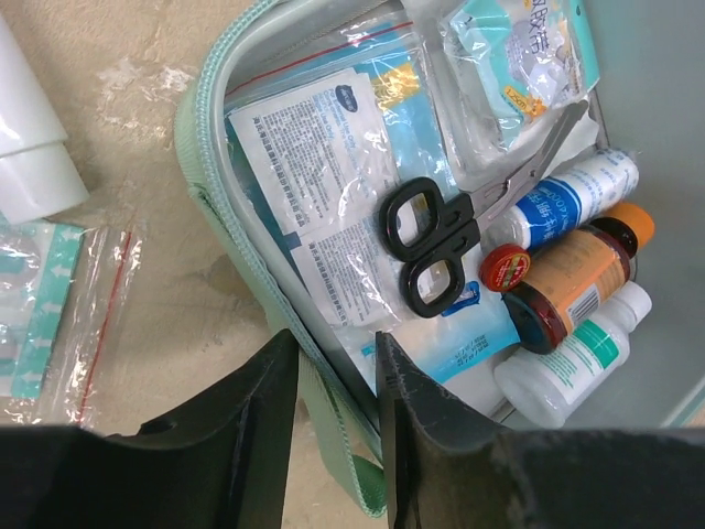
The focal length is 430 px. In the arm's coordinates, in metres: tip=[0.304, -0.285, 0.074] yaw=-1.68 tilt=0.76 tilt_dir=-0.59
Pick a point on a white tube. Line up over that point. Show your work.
White tube: at (40, 181)
Where the gripper would land: (313, 319)
Gap right in the picture ≈ -0.086 m
Gap up in the picture ≈ 0.053 m
Picture right, in the arm's axes = (cos(yaw), sin(yaw)) = (cos(-1.68), sin(-1.68)) = (-0.109, -0.994)
Picture up, in the arm's axes = (-sin(yaw), cos(yaw)) = (0.994, -0.109)
Move = gap right * picture right + gap up * picture up = -0.086 * (-0.109, -0.994) + 0.053 * (0.994, -0.109) = (0.062, 0.080) m
Goal = tip + move = (0.304, -0.285) + (0.062, 0.080) = (0.366, -0.205) m
Distance to move = sqrt(0.062^2 + 0.080^2) = 0.101 m
Already lined up (within 0.02 m)? 0.101 >= 0.02, so no
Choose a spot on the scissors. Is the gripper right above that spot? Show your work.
Scissors: at (452, 234)
Where the gripper would land: (313, 319)
Gap right in the picture ≈ 0.063 m
Gap up in the picture ≈ 0.032 m
Picture right, in the arm's axes = (cos(yaw), sin(yaw)) = (cos(-1.68), sin(-1.68)) = (-0.109, -0.994)
Picture up, in the arm's axes = (-sin(yaw), cos(yaw)) = (0.994, -0.109)
Move = gap right * picture right + gap up * picture up = 0.063 * (-0.109, -0.994) + 0.032 * (0.994, -0.109) = (0.025, -0.066) m
Goal = tip + move = (0.304, -0.285) + (0.025, -0.066) = (0.329, -0.351) m
Distance to move = sqrt(0.025^2 + (-0.066)^2) = 0.071 m
Lined up (within 0.02 m)? 0.071 >= 0.02, so no
